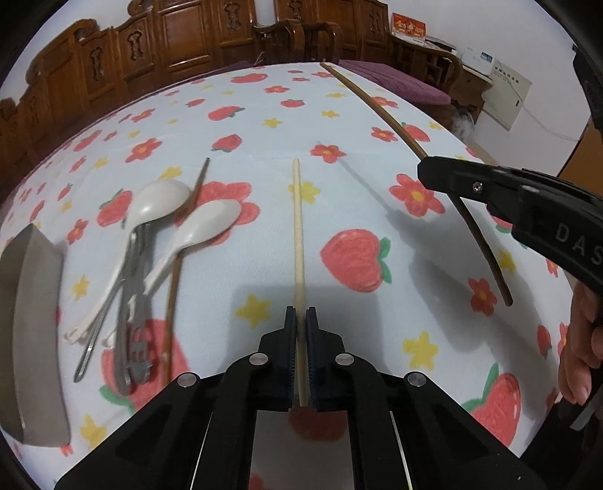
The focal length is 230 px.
1. How far off is the spot at x=301, y=448 from the spot at x=220, y=99? Use cm.
44.4
2. How far off is the spot at x=300, y=405 from the spot at x=314, y=429? Use cm.
1.7
3. How far off is the spot at x=279, y=249 from the spot at x=449, y=264? Use cm.
13.4
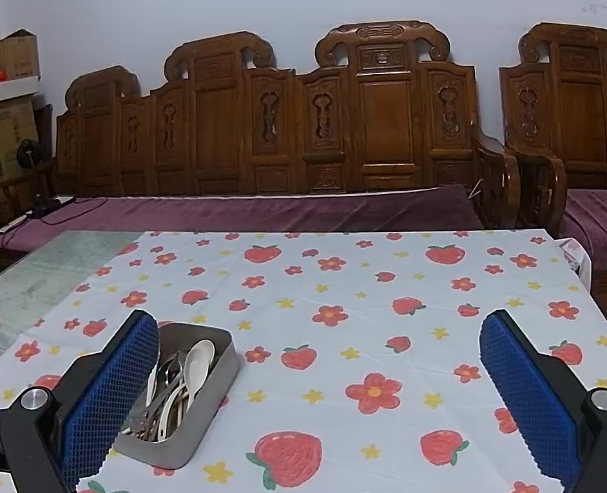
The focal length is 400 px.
4. How far off is the spot at x=124, y=457 from the spot at x=558, y=334? Use cm.
60.9
5. How far off is the spot at x=211, y=472 from the spot at x=79, y=411? Use cm.
38.3
6. How far off is the spot at x=308, y=426 from the spot at x=487, y=342? Use cm.
38.3
